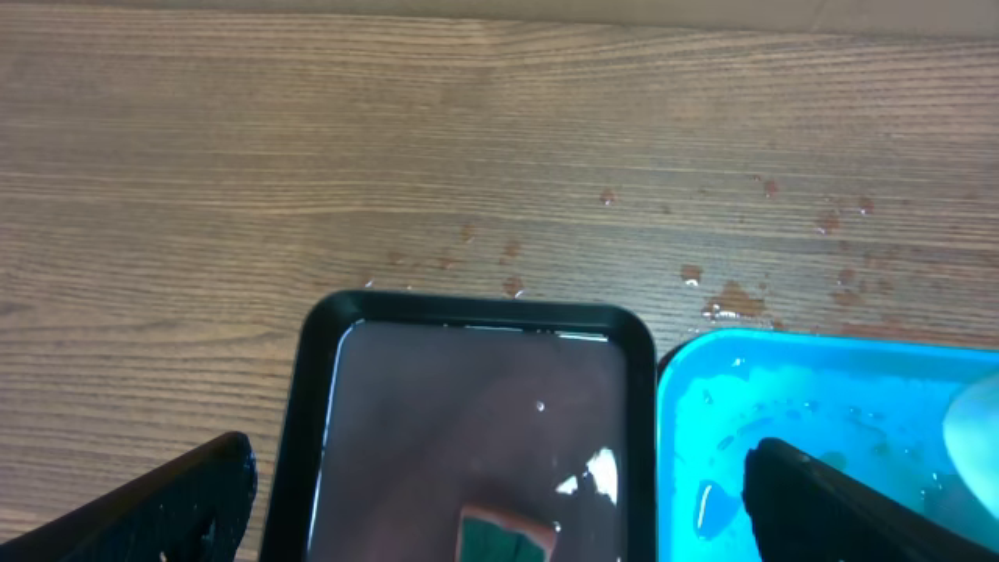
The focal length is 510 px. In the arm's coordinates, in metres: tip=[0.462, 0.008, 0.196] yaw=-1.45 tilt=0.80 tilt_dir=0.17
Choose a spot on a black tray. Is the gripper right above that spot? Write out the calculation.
Black tray: pixel (306, 422)
Going straight down, the gripper lands at: (516, 462)
Offset right in the picture ~ -0.112 m
Offset up in the picture ~ 0.020 m
Picture right, in the arm's axes = (cos(yaw), sin(yaw)) = (cos(-1.45), sin(-1.45)) = (0.121, -0.993)
Picture up, in the arm's axes = (-sin(yaw), cos(yaw)) = (0.993, 0.121)
Move = offset right * picture right + offset up * picture up = -0.112 * (0.121, -0.993) + 0.020 * (0.993, 0.121) = (0.006, 0.114) m
New position = tip + move = (0.462, 0.008) + (0.006, 0.114) = (0.468, 0.122) m
Length of the move = sqrt(0.006**2 + 0.114**2) = 0.114 m
Lined up (within 0.02 m)? 0.114 >= 0.02, so no
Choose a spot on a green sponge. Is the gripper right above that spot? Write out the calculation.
Green sponge: pixel (503, 537)
Going straight down, the gripper lands at: (516, 462)
Offset right in the picture ~ -0.005 m
Offset up in the picture ~ -0.034 m
Picture right, in the arm's axes = (cos(yaw), sin(yaw)) = (cos(-1.45), sin(-1.45)) = (0.121, -0.993)
Picture up, in the arm's axes = (-sin(yaw), cos(yaw)) = (0.993, 0.121)
Move = offset right * picture right + offset up * picture up = -0.005 * (0.121, -0.993) + (-0.034) * (0.993, 0.121) = (-0.034, 0.001) m
New position = tip + move = (0.462, 0.008) + (-0.034, 0.001) = (0.428, 0.009) m
Length of the move = sqrt((-0.034)**2 + 0.001**2) = 0.034 m
Lined up (within 0.02 m)? 0.034 >= 0.02, so no
